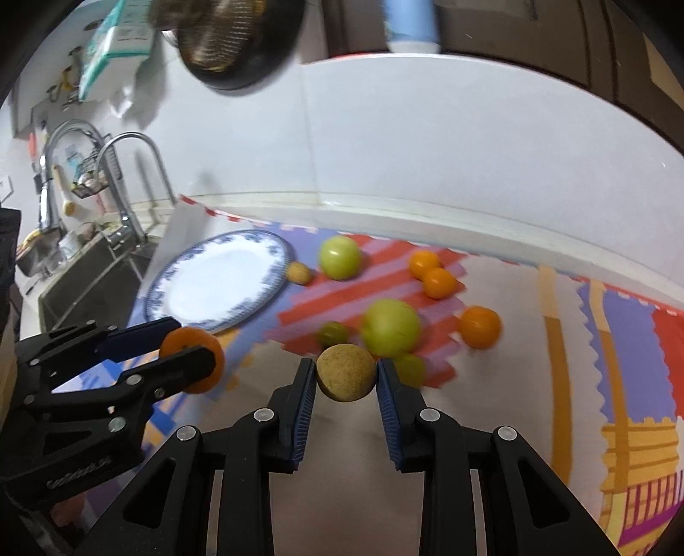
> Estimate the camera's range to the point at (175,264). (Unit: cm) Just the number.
35.1
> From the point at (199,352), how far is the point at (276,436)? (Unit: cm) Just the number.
8.0
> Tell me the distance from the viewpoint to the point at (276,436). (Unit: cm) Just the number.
7.0
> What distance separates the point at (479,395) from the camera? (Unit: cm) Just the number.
18.3
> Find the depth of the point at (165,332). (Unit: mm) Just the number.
143
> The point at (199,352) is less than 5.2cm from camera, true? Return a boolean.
False
